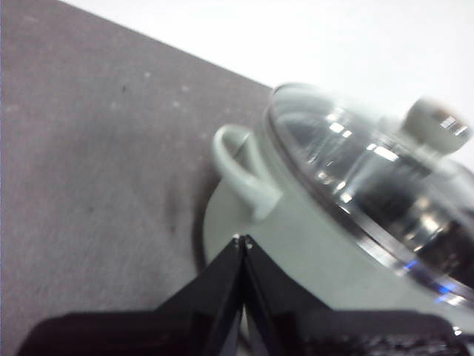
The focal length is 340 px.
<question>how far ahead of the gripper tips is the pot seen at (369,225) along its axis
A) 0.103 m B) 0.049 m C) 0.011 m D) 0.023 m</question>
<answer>B</answer>
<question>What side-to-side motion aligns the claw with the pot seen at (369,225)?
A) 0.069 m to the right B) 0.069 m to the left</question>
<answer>A</answer>
